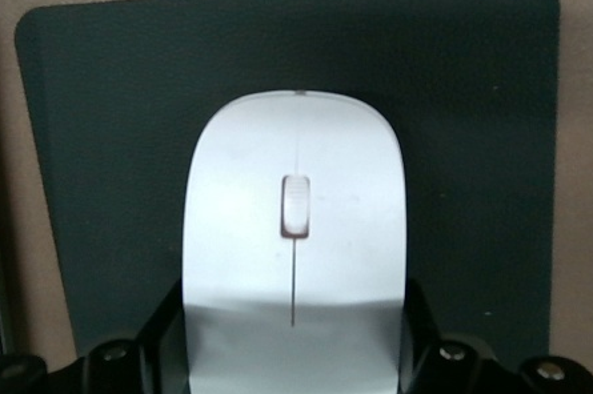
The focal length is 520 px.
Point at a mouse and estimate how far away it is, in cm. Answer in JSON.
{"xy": [293, 213], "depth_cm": 12.6}
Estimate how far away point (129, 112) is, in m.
0.16
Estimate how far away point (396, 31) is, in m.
0.15
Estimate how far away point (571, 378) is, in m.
0.10
